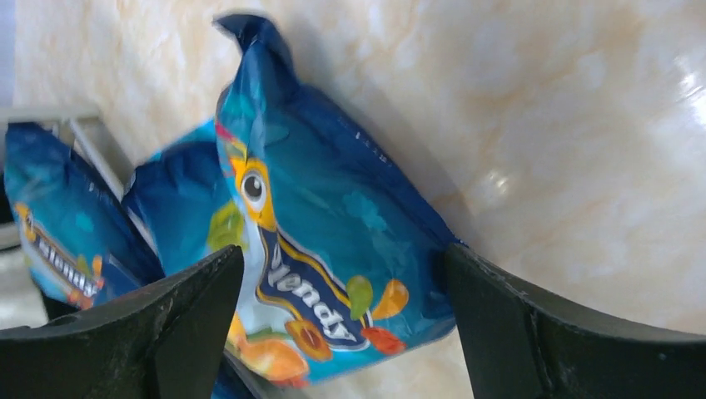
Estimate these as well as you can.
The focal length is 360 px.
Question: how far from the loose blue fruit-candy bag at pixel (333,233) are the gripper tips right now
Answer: Distance is 0.4 inches.

